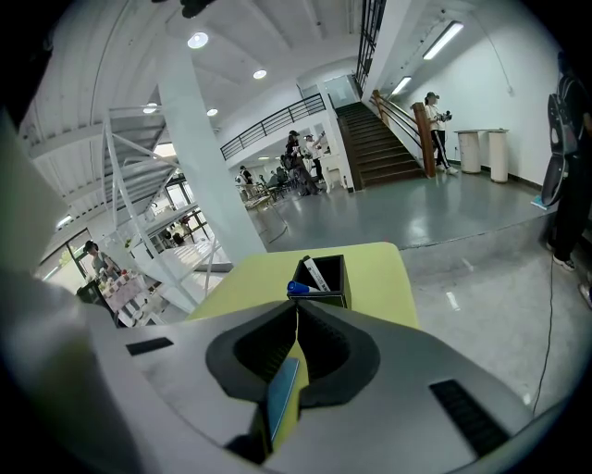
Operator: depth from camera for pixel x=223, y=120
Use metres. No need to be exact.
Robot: 4.70 metres
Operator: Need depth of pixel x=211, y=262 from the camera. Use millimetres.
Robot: 1004 millimetres
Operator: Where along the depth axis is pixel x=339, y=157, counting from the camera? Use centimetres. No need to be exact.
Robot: 267 centimetres
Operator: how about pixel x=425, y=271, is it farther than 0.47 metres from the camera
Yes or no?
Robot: yes
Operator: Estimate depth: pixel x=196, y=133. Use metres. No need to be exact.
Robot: 0.73 metres
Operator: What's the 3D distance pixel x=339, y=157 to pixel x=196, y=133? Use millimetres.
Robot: 2647 millimetres
